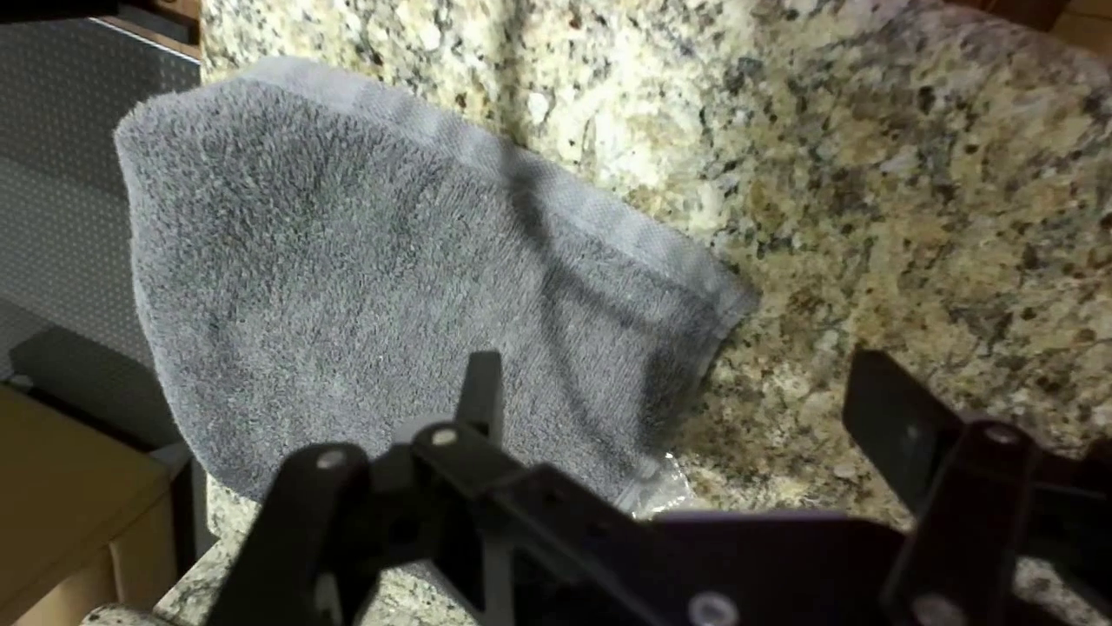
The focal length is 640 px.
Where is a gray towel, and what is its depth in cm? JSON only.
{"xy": [330, 261], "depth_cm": 32.9}
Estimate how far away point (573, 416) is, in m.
0.33
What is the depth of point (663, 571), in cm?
7.4
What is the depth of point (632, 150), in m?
0.28
